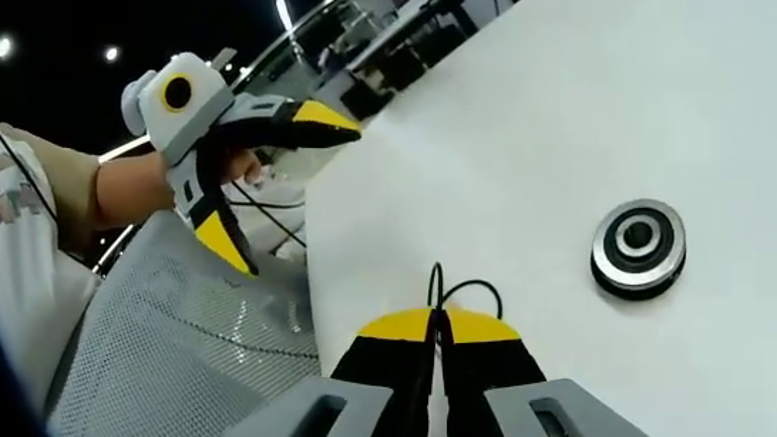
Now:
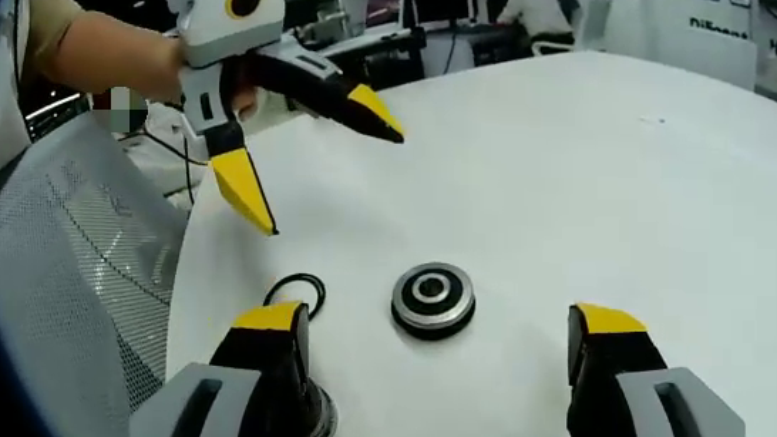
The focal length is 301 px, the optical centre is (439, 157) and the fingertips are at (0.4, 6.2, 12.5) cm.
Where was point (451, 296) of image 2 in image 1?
[663, 243]
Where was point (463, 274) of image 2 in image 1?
[670, 210]
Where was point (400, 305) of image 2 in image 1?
[604, 264]
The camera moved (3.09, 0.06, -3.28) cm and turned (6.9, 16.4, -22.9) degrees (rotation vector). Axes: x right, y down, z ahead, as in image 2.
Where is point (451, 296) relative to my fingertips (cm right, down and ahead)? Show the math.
In image 1: (663, 243)
Lens distortion: too large to triangulate
Depth: about 13.7 cm
Right of the camera: about 0.6 cm
Down from the camera: about 6.9 cm
From the fingertips = (right, down, depth) - fingertips = (0.6, 6.9, 13.7) - (0.4, 6.2, 12.5) = (0.2, 0.7, 1.2) cm
Would closing now pinch that exact spot? maybe
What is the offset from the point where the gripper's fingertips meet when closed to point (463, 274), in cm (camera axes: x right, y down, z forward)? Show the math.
In image 1: (670, 210)
Lens distortion: too large to triangulate
Depth: about 15.0 cm
Right of the camera: about 1.3 cm
Down from the camera: about 6.2 cm
From the fingertips = (right, down, depth) - fingertips = (1.3, 6.2, 15.0) - (0.4, 6.2, 12.5) = (0.9, 0.0, 2.5) cm
Would closing now pinch that exact spot? no
